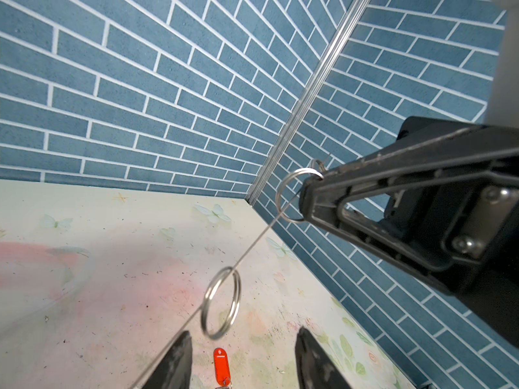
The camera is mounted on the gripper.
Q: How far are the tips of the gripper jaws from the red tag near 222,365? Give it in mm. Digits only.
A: 285
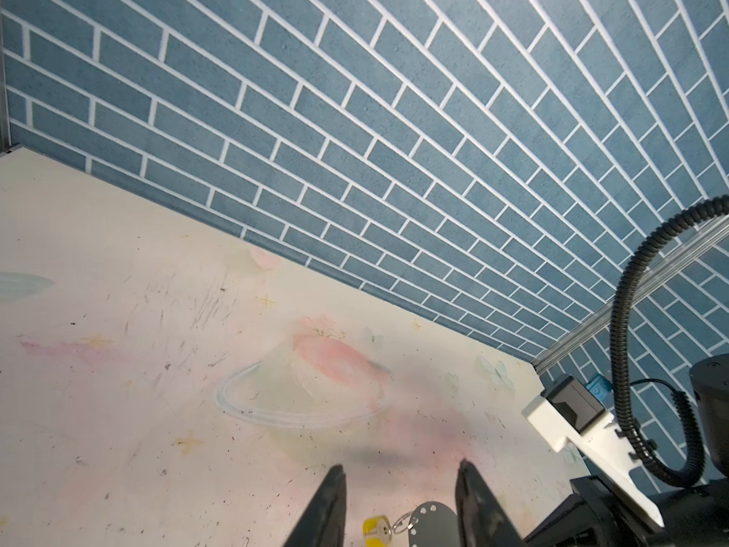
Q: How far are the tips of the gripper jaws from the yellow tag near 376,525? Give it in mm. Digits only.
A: 328
